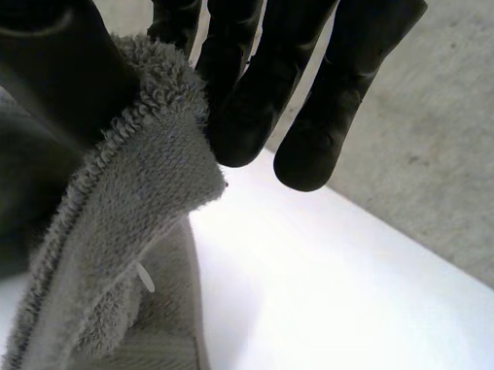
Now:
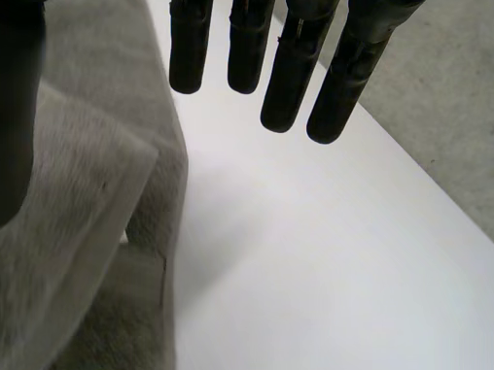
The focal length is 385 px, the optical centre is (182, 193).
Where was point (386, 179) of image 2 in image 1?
[339, 227]
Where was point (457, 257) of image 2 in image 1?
[429, 286]
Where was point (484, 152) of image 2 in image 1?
[410, 182]
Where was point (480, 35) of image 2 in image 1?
[371, 84]
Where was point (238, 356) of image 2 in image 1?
out of view
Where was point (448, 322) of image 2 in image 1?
[455, 359]
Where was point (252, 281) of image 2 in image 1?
out of view
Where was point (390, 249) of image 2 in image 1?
[372, 297]
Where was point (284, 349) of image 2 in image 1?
out of view
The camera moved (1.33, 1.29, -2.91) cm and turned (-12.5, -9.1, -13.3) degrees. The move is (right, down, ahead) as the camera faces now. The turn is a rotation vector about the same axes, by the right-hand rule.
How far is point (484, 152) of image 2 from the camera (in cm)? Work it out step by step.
Match in image 1: (410, 182)
Lens distortion: too large to triangulate
Estimated depth ≈ 55.2 cm
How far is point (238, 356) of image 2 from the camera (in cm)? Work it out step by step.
Match in image 1: out of view, so can't triangulate
Estimated depth ≈ 23.2 cm
